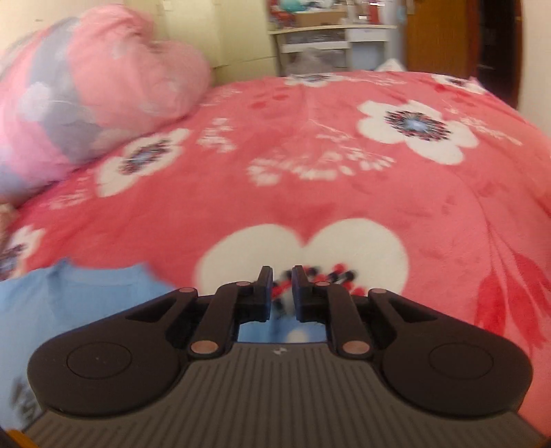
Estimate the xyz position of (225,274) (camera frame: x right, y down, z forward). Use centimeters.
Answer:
(-5.0, 5.2, 22.2)

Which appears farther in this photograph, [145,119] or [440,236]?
[145,119]

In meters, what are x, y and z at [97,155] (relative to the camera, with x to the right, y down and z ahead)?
(-0.466, -0.153, 0.521)

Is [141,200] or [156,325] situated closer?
[156,325]

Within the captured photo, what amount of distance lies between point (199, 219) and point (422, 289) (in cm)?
23.9

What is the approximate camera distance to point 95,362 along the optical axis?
4.2 centimetres

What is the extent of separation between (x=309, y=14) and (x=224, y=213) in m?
1.662

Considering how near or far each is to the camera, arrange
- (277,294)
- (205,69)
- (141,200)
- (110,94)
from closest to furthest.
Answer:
(277,294) → (141,200) → (110,94) → (205,69)

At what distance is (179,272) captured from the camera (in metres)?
0.232

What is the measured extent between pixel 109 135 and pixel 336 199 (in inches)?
22.16

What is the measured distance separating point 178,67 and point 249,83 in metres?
0.261

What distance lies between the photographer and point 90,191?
16.41 inches

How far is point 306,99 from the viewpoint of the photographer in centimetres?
54.3

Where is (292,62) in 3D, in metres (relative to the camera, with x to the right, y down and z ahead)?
(0.074, -0.995, 1.455)

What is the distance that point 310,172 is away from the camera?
315mm

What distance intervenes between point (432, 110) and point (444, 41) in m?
1.769

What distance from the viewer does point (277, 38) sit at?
1391 millimetres

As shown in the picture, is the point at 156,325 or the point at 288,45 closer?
the point at 156,325

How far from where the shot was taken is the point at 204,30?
134.2cm

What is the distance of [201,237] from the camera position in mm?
263

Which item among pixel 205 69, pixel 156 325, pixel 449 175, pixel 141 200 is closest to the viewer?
pixel 156 325

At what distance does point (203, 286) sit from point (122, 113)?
51.6cm

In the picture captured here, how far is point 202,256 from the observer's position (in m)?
0.242
